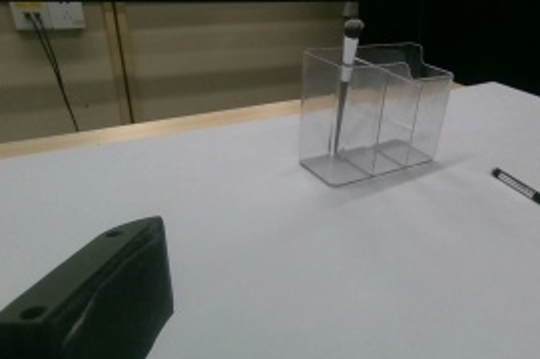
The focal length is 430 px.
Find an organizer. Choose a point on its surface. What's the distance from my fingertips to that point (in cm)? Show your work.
Where the fingertips would meet: at (360, 234), depth ~ 11.4 cm
Organizer: at (383, 140), depth ~ 36.8 cm
Forward = object depth - fingertip depth = 36.8 - 11.4 = 25.4 cm
Right of the fingertips ~ 4.1 cm
Down from the fingertips ~ -6.3 cm
Total distance = sqrt(forward**2 + right**2 + down**2) = sqrt(25.4**2 + 4.1**2 + (-6.3)**2) = 26.5 cm
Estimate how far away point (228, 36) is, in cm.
152.2
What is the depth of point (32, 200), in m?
0.32
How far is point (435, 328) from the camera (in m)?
0.24
